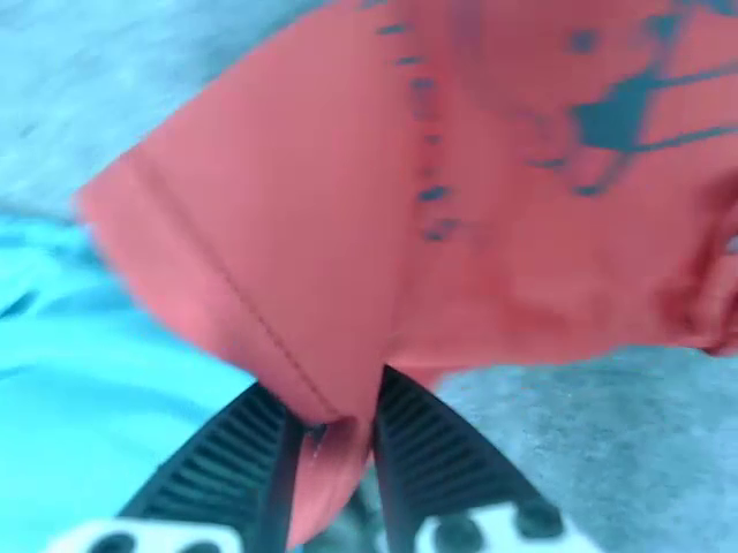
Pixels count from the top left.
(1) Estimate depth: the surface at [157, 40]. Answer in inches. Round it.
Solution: Estimated at 7in.
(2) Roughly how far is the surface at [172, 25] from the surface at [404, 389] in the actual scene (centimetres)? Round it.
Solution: 14cm
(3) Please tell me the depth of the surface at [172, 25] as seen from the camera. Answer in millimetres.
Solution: Roughly 172mm.
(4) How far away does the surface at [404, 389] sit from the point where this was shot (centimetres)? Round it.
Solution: 11cm, roughly.
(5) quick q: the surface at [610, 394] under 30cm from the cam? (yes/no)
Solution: Yes
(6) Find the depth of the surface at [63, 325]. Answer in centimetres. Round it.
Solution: 18cm or so.
